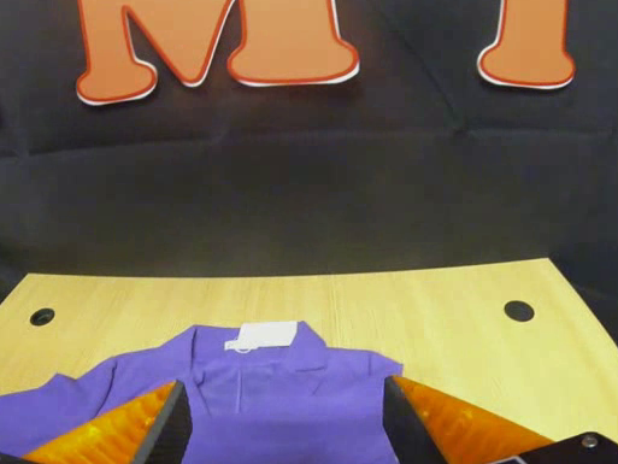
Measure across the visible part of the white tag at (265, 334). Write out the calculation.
Physical size ~ 9.1 cm
Edge pixels: (233, 338), (297, 332)
Size in pixels = sqrt((297 - 233)**2 + (338 - 332)**2) = 64 px
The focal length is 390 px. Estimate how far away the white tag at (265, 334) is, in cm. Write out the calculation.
Distance from the camera = focal length * physical size / size in pixels = 390 * 9.1 / 64 = 55.5 cm
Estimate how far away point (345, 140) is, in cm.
48.3
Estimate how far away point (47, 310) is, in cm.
62.5
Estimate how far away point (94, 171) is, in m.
0.54
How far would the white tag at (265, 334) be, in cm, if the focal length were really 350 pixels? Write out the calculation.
Distance from the camera = focal length * physical size / size in pixels = 350 * 9.1 / 64 = 49.8 cm
